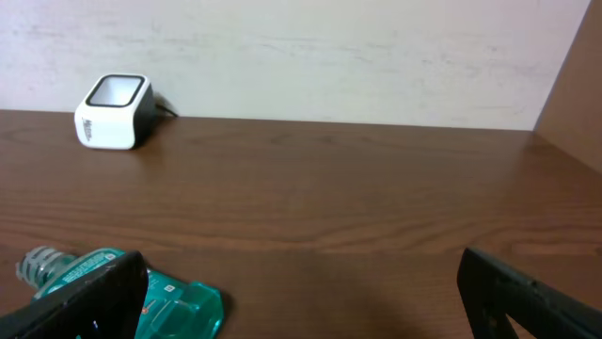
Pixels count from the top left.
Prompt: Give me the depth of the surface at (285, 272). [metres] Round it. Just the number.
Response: 0.29

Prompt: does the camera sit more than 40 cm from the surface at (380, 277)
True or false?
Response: false

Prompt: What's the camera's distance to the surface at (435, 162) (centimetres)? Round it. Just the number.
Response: 49

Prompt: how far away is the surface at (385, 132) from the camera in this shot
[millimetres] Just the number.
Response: 581

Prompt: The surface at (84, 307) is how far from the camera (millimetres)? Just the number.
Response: 67

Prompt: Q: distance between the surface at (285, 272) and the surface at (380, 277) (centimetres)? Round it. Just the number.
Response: 9

